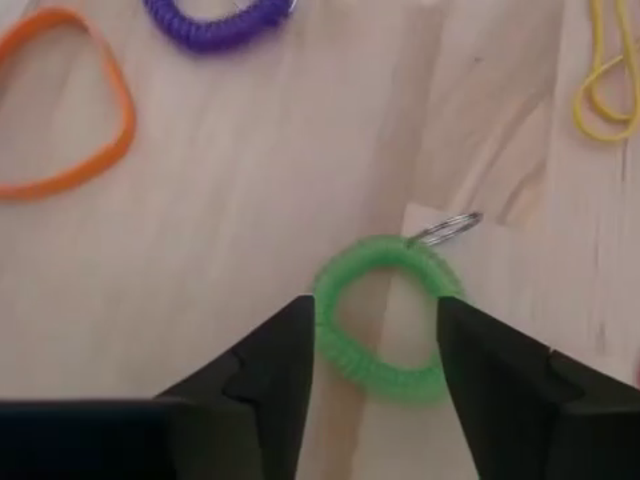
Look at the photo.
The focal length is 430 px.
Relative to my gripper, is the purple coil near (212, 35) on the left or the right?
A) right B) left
B)

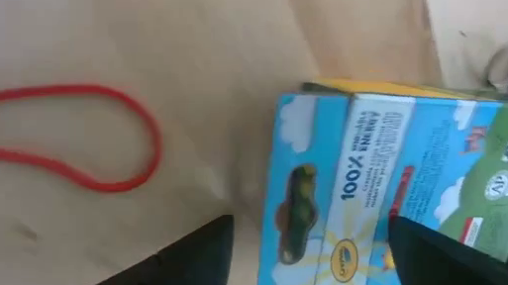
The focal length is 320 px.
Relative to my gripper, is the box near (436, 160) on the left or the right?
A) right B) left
A)

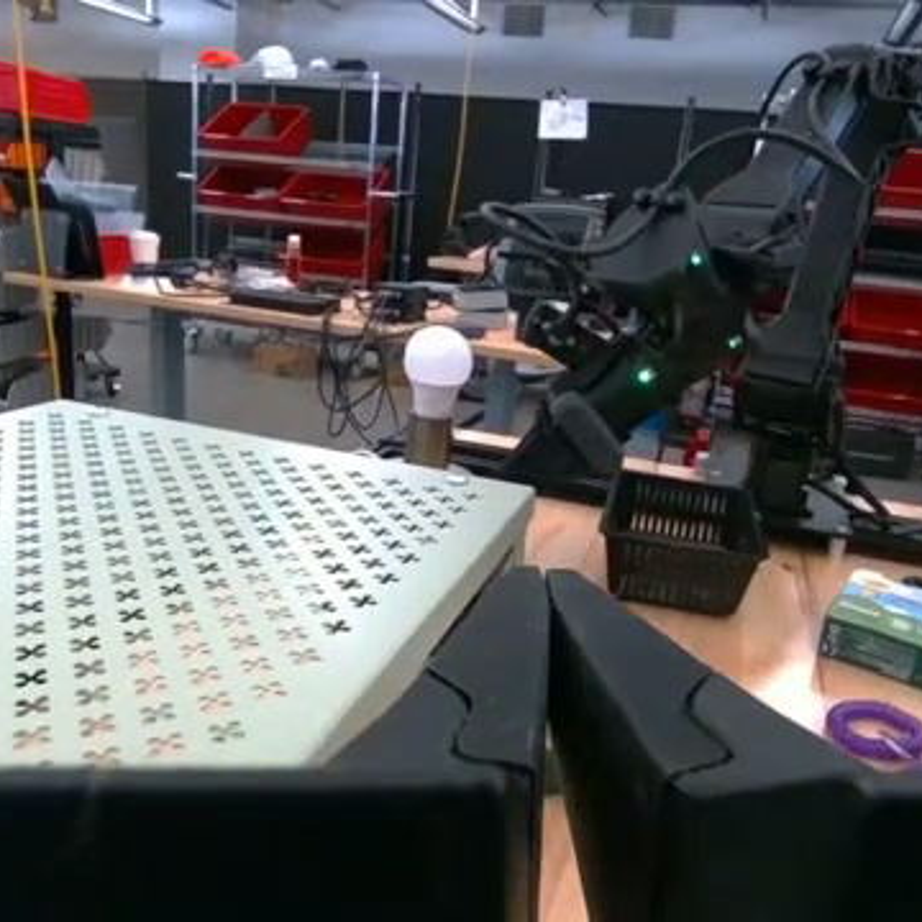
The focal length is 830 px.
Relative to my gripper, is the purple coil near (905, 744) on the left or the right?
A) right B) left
A)

